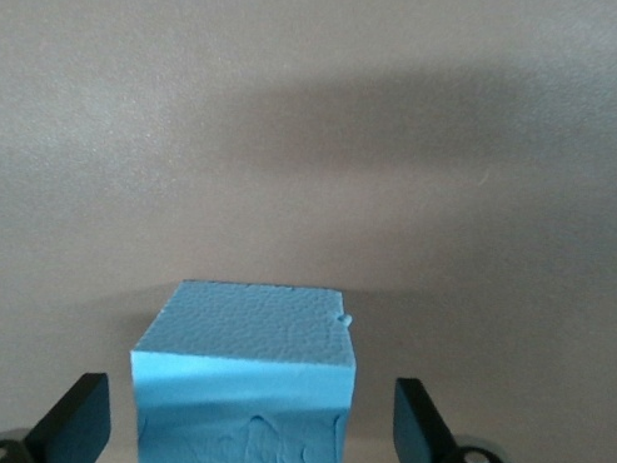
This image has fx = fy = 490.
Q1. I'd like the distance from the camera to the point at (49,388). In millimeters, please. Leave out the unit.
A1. 182

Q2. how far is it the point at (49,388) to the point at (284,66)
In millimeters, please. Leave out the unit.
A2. 149

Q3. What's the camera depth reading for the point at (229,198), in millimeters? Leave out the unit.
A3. 168

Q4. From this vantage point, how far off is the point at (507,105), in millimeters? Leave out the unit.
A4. 163

